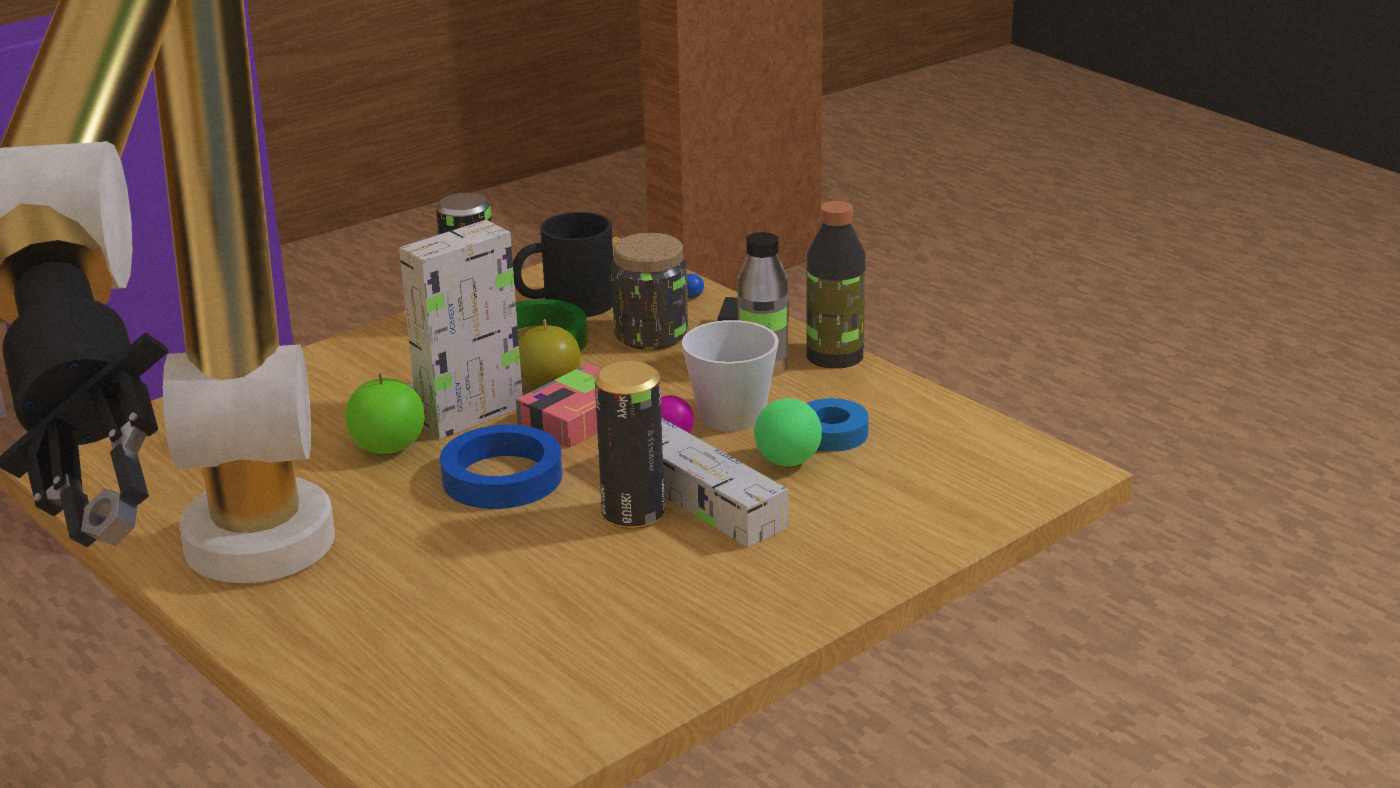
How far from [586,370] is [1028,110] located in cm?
335.0

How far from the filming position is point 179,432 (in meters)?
1.477

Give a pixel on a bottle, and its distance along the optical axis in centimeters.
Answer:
(765, 292), 178.7 centimeters

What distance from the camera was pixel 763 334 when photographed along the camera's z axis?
5.750 feet

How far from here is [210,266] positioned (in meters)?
1.460

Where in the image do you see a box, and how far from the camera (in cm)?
(462, 326), 170.6 cm

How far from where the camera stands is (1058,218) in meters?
4.297

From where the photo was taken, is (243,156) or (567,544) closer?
(243,156)

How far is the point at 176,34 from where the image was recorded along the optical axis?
142.1cm

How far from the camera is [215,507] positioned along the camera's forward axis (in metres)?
1.536

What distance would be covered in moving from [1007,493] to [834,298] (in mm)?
282

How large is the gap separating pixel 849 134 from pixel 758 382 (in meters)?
3.166

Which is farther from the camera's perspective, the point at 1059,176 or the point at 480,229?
the point at 1059,176

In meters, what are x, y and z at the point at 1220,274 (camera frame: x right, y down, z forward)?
(1.090, -0.250, 4.015)

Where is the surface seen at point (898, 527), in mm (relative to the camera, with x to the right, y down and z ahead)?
(164, 111, 1588)

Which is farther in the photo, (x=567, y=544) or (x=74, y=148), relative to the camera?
(x=567, y=544)

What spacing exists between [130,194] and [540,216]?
4.908 feet

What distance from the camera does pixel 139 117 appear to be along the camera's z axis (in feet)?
9.645

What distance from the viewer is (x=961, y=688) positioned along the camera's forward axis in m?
2.777
